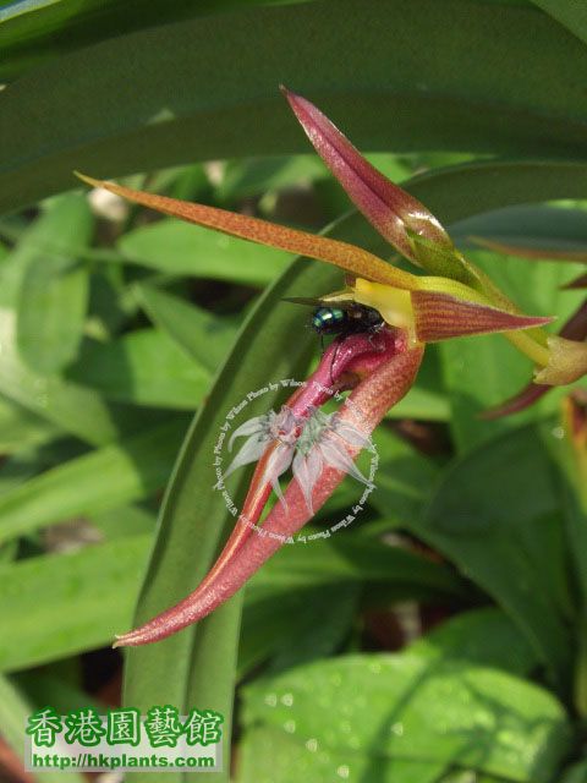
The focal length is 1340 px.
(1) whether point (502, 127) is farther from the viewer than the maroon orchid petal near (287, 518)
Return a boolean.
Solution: True
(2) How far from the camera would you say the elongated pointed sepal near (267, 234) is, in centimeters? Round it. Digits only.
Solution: 12
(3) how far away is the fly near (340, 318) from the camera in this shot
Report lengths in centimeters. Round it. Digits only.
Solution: 14
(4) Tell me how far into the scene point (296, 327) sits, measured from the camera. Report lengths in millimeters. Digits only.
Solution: 166
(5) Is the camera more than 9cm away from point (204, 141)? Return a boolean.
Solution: True
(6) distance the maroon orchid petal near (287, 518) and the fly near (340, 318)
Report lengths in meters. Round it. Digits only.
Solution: 0.02
